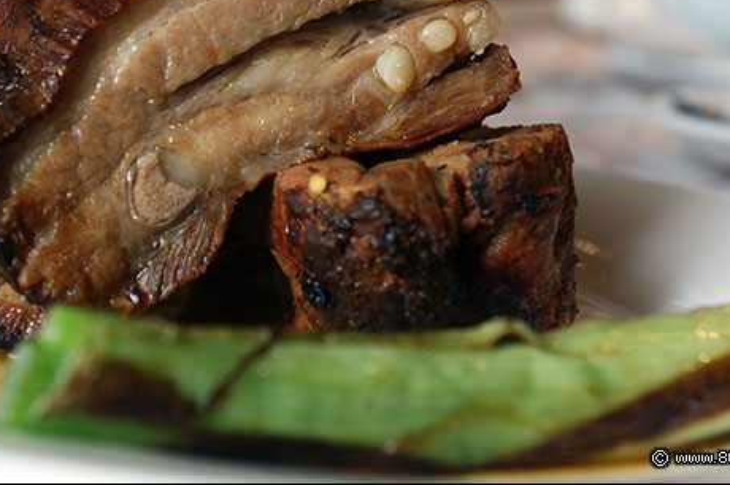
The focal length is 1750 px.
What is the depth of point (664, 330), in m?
0.32
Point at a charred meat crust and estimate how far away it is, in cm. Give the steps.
Position in the image: (434, 236)
Edges: (275, 255), (573, 217)
Apparent span = √((573 - 275)² + (255 - 217)²) = 300 px
Actual span ≈ 5.9 cm
Distance from the camera = focal length · actual span / apparent span = 1750 · 5.9 / 300 = 34.4 cm
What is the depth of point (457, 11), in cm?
37.4
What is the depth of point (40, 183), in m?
0.35
